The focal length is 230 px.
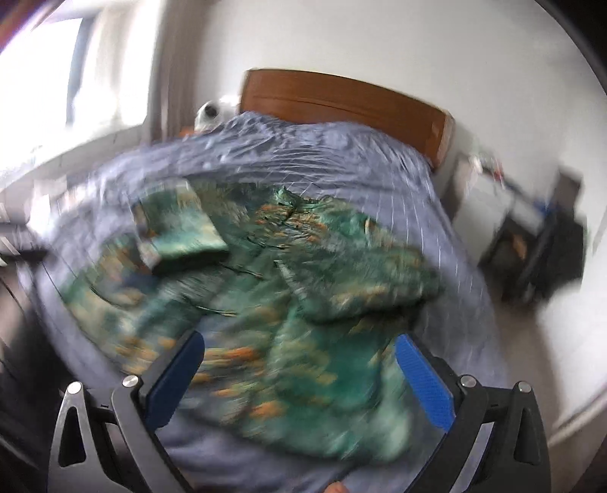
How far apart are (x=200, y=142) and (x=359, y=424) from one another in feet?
4.319

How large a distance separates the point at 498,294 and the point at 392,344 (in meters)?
1.939

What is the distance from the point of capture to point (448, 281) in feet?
1.505

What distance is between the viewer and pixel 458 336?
340mm

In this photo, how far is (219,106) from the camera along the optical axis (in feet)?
6.583

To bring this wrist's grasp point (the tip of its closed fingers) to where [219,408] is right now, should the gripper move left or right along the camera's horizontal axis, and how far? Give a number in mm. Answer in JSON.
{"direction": "left", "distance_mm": 78}

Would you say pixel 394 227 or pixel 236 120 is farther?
pixel 236 120

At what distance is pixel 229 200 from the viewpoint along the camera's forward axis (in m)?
0.538

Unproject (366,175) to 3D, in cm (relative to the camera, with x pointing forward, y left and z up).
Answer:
(104.5, -32.1, 41.5)

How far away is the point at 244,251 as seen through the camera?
394 mm

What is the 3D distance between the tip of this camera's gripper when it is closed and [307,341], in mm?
143

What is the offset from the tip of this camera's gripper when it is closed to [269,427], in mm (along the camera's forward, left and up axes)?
(48, 30, -119)

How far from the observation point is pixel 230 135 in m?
1.263

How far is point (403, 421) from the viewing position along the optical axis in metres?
0.189

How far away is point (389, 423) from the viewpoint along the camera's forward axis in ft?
0.620

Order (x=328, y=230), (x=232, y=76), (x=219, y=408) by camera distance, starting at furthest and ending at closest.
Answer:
(x=232, y=76) → (x=328, y=230) → (x=219, y=408)

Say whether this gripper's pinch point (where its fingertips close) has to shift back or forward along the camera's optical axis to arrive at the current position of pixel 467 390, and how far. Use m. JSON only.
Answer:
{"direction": "back", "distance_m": 0.072}

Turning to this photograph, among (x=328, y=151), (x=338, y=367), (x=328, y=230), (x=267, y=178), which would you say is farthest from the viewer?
(x=328, y=151)

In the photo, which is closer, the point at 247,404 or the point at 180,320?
the point at 247,404

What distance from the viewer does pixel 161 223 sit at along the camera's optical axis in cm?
37.9

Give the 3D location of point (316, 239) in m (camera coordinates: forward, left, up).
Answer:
(0.468, -0.034, 0.043)

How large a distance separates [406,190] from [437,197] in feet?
0.792

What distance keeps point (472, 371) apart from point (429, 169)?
4.512 feet

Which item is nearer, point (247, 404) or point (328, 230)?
point (247, 404)

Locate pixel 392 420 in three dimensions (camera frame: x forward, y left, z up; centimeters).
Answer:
(19.1, -9.9, -17.0)

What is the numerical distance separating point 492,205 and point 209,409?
6.600 ft

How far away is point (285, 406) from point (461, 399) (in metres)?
0.184
